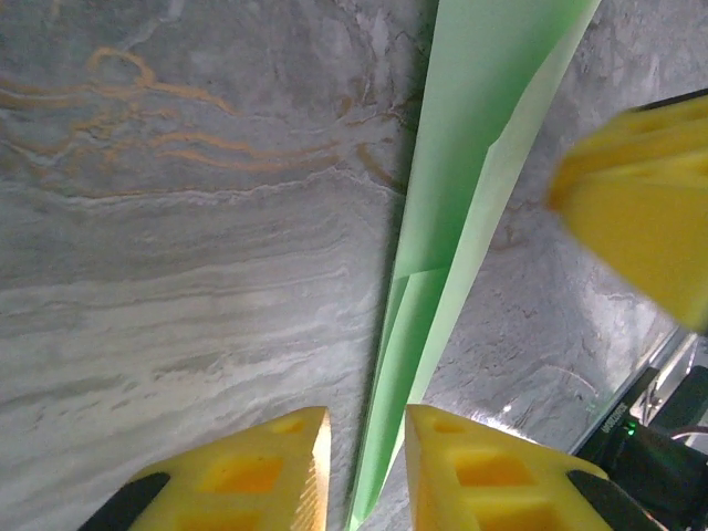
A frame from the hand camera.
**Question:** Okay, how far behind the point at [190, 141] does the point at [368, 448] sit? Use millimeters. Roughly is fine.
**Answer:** about 63mm

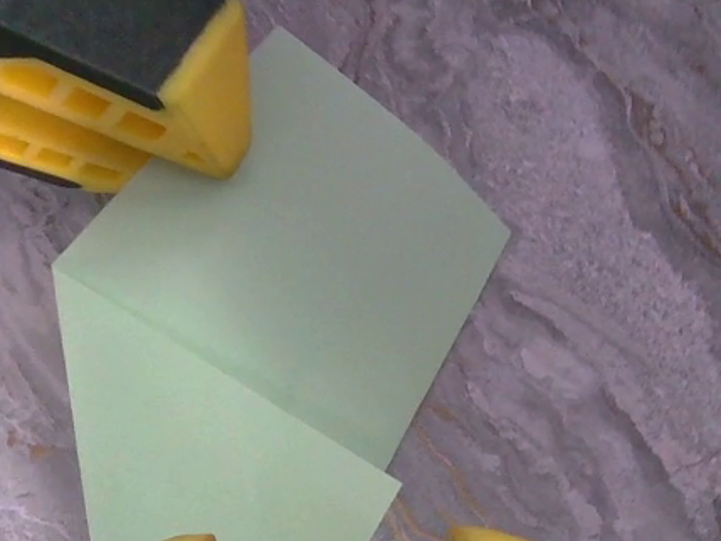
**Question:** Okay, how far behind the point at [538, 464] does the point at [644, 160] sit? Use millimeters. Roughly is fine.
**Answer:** about 69mm

